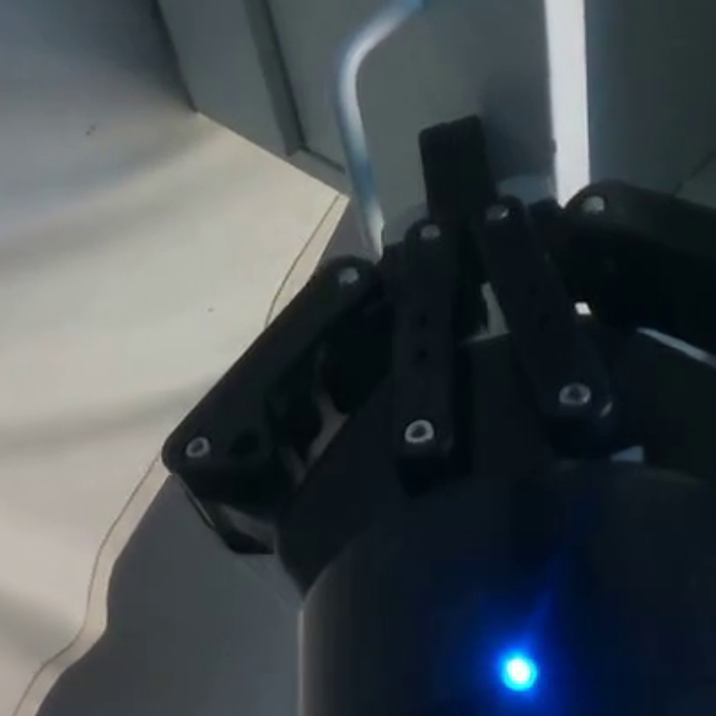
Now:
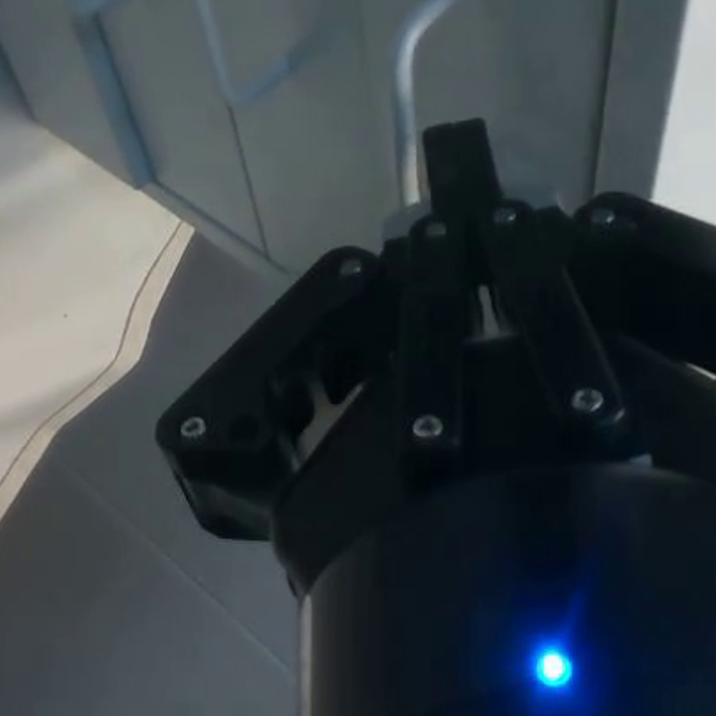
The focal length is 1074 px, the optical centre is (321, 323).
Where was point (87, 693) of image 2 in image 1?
out of view
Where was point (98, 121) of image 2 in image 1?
[254, 90]
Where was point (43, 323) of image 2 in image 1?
[190, 315]
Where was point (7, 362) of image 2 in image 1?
[156, 352]
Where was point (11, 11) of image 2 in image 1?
out of view
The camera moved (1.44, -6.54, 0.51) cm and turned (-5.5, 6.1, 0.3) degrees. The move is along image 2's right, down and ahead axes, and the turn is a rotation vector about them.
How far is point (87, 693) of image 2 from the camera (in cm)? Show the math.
In image 1: out of view, so can't triangulate
Depth by eye ≈ 138.0 cm
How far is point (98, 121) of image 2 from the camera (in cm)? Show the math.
In image 1: (254, 90)
Lens distortion: small
With the camera's turn undone = (254, 90) rotated by (5.5, -6.1, -0.3) degrees = (133, -24)
Parallax in y = -24 − 121 = -145 px
Pixels from centre = -24 − 323 = -347 px
Depth = (focal length × move down − pixels from centre × move ahead) / parallax = (1074 × (-6.54) − (-347) × 0.51) / (-145) = (-7023.96 − (-176.97)) / (-145) = -6846.99 / (-145) = 47.2 cm
